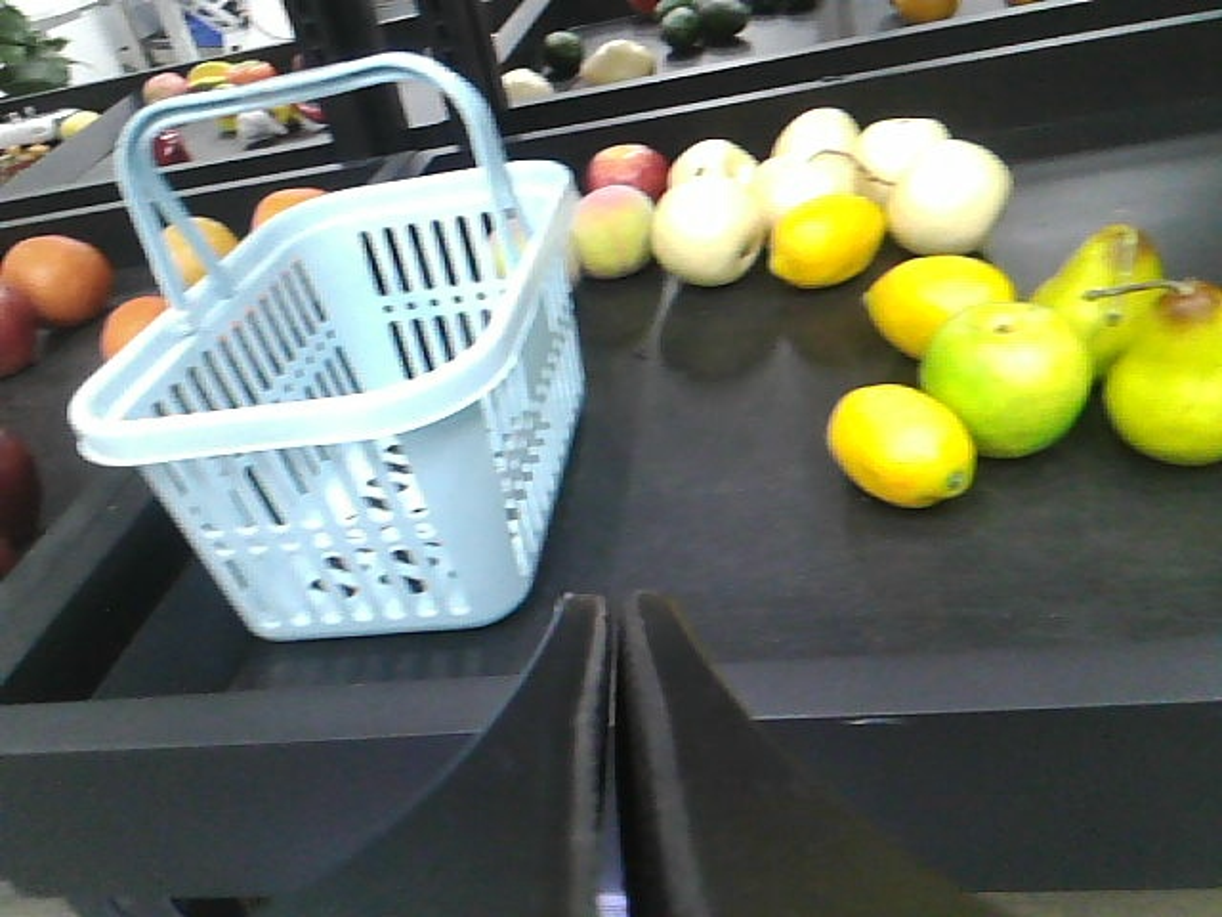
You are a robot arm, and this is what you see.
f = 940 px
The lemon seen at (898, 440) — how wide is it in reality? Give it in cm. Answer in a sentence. The width across the lemon seen at (898, 440) works out to 5.6 centimetres.
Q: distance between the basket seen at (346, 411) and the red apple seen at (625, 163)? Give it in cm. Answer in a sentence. distance from the basket seen at (346, 411) to the red apple seen at (625, 163) is roughly 52.7 centimetres
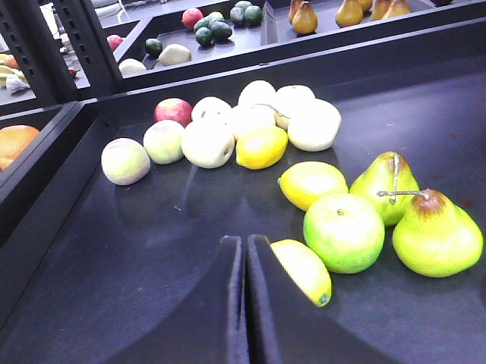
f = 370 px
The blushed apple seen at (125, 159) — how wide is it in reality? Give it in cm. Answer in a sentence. The width across the blushed apple seen at (125, 159) works out to 7.4 centimetres.
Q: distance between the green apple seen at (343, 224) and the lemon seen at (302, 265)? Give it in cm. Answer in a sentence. distance from the green apple seen at (343, 224) to the lemon seen at (302, 265) is roughly 5.7 centimetres
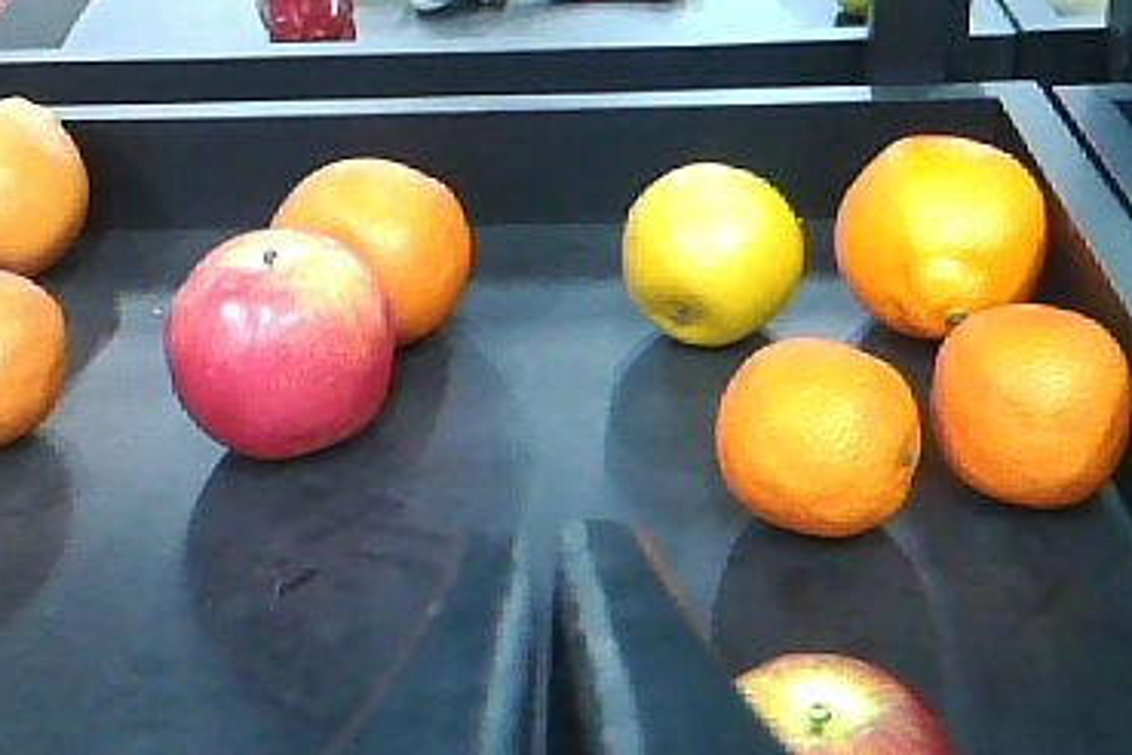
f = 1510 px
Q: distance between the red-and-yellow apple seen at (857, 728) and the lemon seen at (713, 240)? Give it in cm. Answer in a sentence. distance from the red-and-yellow apple seen at (857, 728) to the lemon seen at (713, 240) is roughly 32.8 centimetres
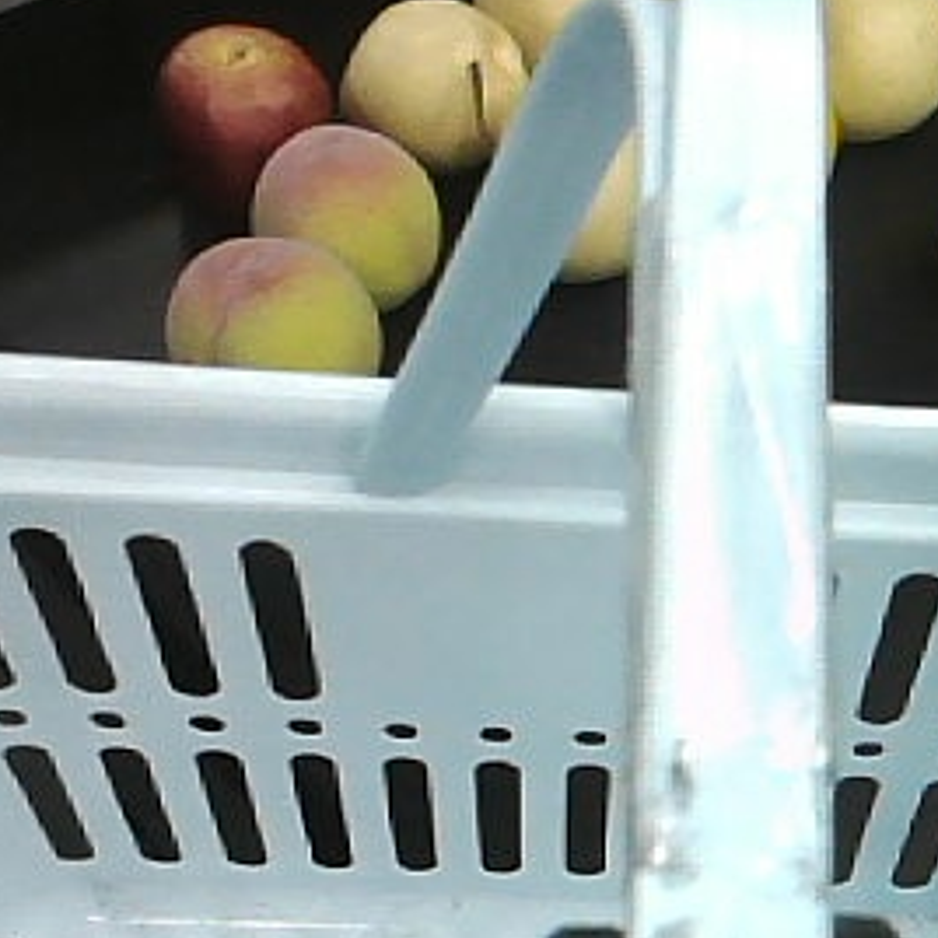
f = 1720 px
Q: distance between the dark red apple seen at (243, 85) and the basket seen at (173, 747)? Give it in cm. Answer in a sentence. distance from the dark red apple seen at (243, 85) to the basket seen at (173, 747) is roughly 50.4 centimetres
